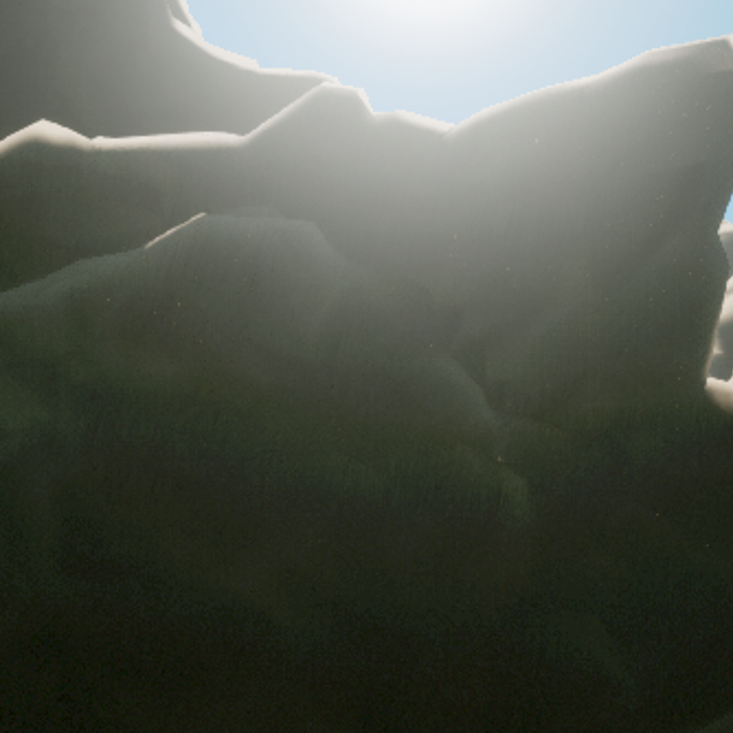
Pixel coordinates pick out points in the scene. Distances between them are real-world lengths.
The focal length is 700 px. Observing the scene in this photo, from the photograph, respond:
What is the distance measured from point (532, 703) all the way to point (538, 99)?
4.83m

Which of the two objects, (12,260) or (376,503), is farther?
(12,260)

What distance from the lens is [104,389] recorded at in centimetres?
498

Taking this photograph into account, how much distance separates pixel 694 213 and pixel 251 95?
37.5 metres

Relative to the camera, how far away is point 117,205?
7.08m

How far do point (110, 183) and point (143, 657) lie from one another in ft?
14.2

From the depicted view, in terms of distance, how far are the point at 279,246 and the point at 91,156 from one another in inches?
138

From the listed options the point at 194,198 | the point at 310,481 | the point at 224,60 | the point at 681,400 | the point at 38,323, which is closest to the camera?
the point at 310,481

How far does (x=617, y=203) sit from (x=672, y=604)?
10.0 feet

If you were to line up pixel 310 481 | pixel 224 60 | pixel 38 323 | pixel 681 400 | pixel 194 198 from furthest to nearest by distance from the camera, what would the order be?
pixel 224 60
pixel 194 198
pixel 681 400
pixel 38 323
pixel 310 481

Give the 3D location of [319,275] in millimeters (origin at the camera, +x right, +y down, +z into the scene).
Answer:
(-311, -629, 5243)

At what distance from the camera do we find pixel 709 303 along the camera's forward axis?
211 inches

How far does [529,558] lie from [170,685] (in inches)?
108

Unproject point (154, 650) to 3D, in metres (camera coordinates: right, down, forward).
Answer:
(-1.50, 2.05, 5.01)

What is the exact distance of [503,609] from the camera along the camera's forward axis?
465 centimetres

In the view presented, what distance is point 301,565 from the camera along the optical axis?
4.65 m

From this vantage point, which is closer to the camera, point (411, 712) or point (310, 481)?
point (310, 481)

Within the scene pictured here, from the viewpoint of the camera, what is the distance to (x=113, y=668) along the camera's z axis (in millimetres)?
5007

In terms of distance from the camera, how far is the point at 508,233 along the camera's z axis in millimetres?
5689

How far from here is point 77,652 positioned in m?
5.08

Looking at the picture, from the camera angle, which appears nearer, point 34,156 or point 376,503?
point 376,503

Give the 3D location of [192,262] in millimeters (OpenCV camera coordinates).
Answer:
(-1050, -615, 4580)

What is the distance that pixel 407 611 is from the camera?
464 centimetres
